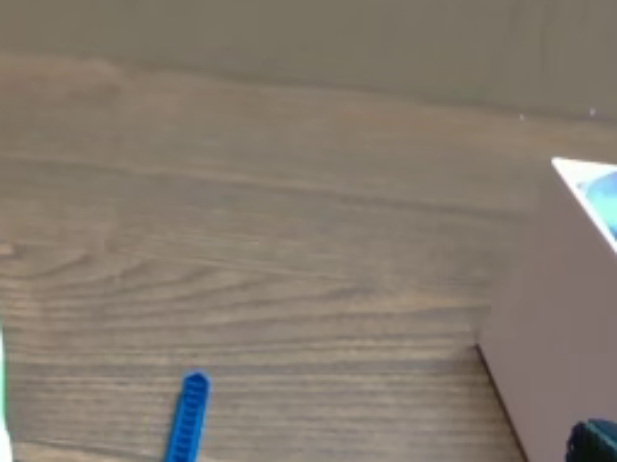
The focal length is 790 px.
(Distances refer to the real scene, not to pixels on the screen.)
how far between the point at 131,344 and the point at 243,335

2.1in

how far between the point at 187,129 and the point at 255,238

5.1in

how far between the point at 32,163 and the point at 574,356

12.2in

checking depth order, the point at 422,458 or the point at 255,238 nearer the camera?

The point at 422,458

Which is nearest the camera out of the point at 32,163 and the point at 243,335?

The point at 243,335

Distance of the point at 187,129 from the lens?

20.8in

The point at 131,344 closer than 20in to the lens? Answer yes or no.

Yes

